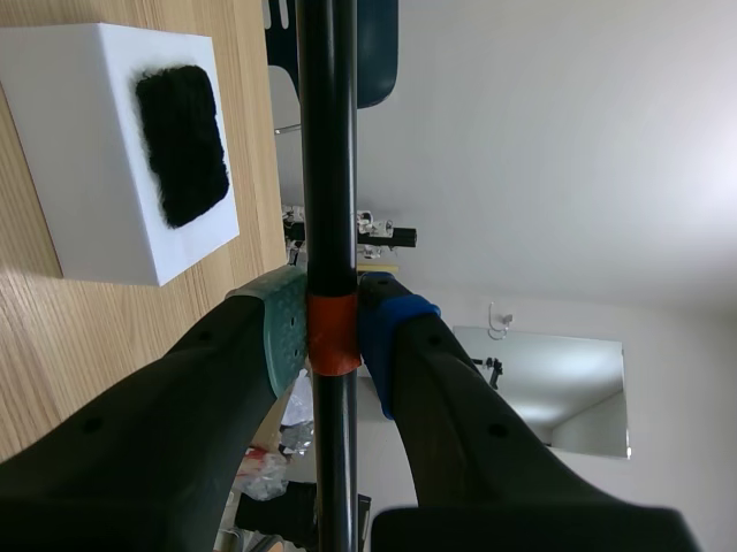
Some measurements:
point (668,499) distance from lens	211.6 cm
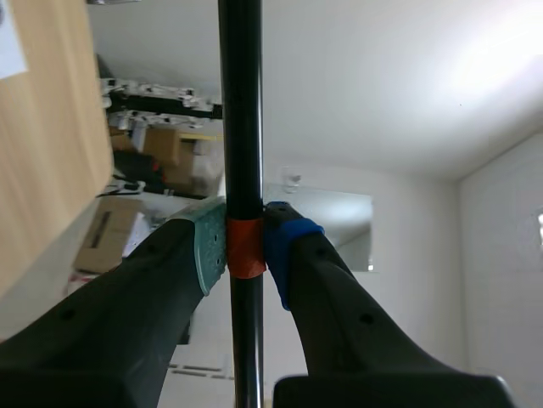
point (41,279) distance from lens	166.5 cm
